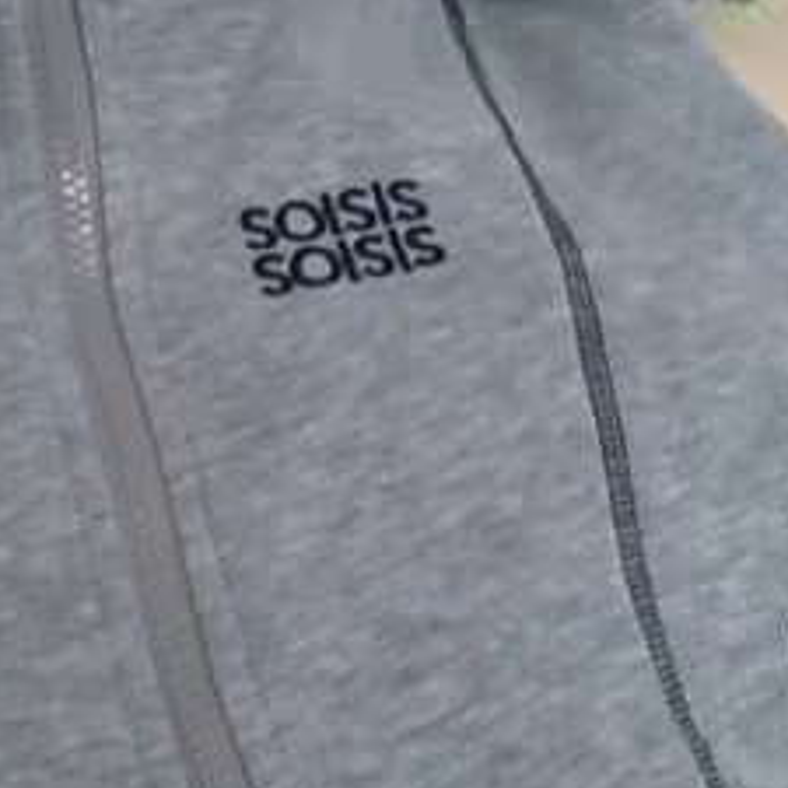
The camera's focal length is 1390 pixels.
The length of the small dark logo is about 40 mm.
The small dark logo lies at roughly 287 mm from the camera.
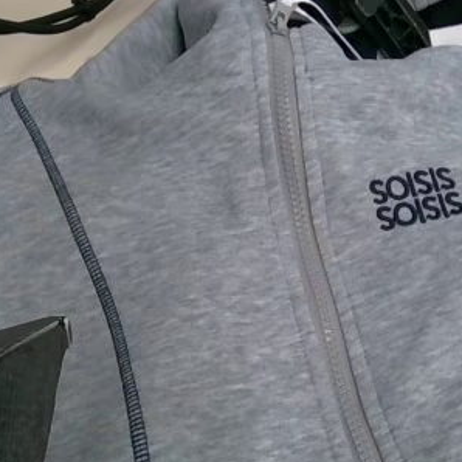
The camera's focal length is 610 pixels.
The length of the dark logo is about 40 mm.
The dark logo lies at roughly 290 mm from the camera.
